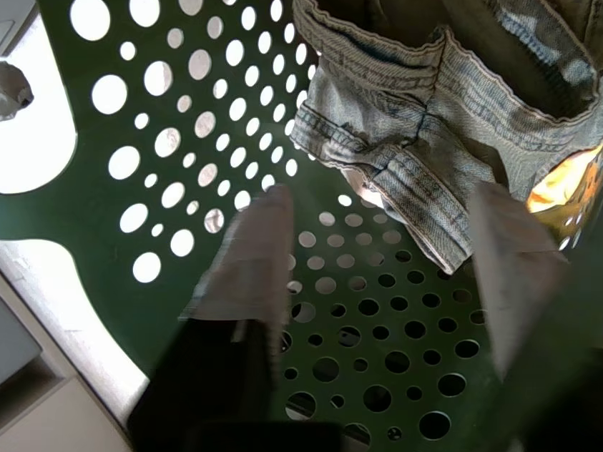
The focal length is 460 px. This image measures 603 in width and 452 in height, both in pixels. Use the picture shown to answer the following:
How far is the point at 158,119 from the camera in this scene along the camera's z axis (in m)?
0.19

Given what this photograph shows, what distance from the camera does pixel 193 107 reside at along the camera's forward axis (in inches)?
8.00

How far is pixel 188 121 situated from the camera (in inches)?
7.96

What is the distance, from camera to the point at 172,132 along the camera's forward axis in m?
0.20
